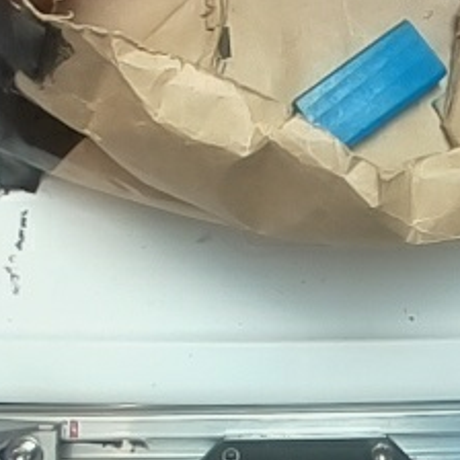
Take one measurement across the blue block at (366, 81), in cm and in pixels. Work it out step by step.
True size ≈ 3.0 cm
Edges: (351, 61), (393, 118)
Apparent size = sqrt((393 - 351)^2 + (118 - 61)^2) = 71 px
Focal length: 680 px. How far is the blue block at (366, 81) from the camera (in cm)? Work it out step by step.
Depth = focal length * true size / apparent size = 680 * 3.0 / 71 = 28.7 cm
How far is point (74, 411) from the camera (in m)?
0.283
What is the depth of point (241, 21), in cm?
29.7
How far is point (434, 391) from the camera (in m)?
0.280
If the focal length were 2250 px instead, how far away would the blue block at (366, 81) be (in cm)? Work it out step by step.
Depth = focal length * true size / apparent size = 2250 * 3.0 / 71 = 95.1 cm
